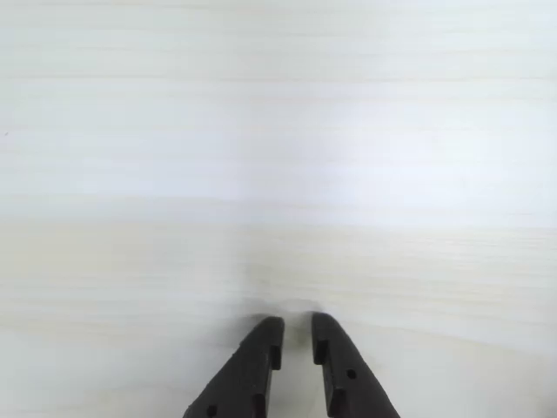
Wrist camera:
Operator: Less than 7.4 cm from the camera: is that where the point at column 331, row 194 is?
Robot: No.
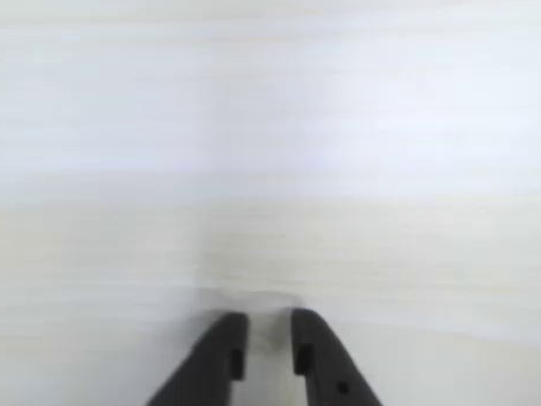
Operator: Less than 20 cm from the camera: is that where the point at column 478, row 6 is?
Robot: Yes.
